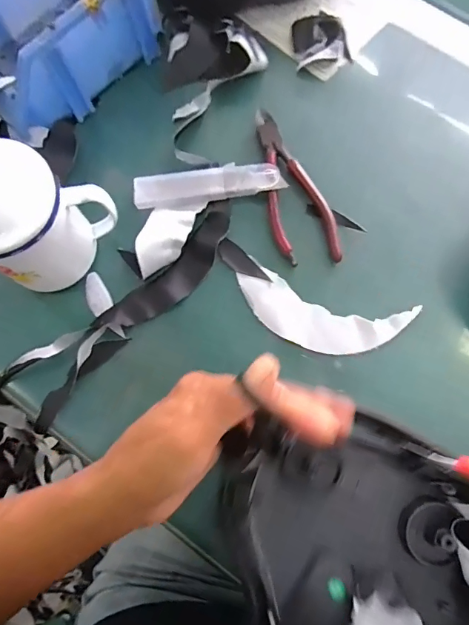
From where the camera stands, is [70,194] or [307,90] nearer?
[70,194]

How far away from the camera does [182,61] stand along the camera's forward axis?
0.45 meters

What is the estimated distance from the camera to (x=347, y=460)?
282 mm

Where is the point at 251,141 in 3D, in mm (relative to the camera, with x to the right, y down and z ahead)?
(19, -162, 437)

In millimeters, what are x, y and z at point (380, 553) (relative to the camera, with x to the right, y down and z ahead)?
(99, 164, 263)

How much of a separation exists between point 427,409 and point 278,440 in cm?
15.7

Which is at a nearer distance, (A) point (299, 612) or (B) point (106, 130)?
(A) point (299, 612)

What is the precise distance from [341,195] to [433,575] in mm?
308

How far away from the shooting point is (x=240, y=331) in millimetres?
359

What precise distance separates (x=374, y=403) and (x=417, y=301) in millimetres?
95

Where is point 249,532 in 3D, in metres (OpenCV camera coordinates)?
(0.010, 0.143, 0.259)

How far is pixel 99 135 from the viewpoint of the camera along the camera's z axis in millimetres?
443

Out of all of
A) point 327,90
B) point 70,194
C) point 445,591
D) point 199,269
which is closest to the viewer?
point 445,591

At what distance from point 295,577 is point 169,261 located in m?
0.26

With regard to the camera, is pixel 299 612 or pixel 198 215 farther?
pixel 198 215

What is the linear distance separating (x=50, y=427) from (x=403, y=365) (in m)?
0.29

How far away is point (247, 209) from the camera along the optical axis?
390 millimetres

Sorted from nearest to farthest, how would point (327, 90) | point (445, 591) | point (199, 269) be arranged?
1. point (445, 591)
2. point (199, 269)
3. point (327, 90)

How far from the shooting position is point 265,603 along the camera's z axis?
9.61 inches

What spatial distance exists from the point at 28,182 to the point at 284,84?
0.26m

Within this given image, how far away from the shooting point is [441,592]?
24.3 cm

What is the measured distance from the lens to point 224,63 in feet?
1.46

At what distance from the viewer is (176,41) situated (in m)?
0.45
